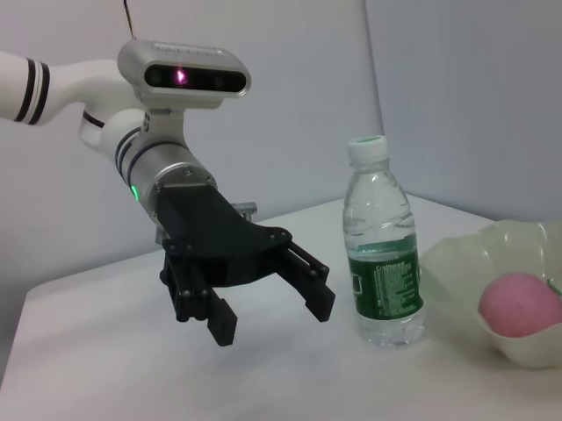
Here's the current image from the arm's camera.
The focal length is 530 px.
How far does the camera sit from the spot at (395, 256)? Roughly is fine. Roughly 43 cm.
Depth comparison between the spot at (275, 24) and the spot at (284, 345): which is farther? The spot at (275, 24), it's more distant.
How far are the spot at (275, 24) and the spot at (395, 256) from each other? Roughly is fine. Around 50 cm, point to point.
